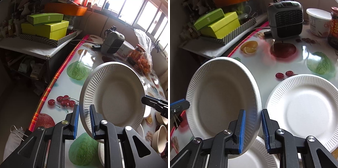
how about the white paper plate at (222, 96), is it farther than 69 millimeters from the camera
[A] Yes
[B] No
[A]
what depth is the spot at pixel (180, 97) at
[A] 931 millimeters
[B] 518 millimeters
[A]
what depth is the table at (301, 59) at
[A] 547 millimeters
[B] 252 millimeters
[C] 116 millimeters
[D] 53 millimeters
[B]
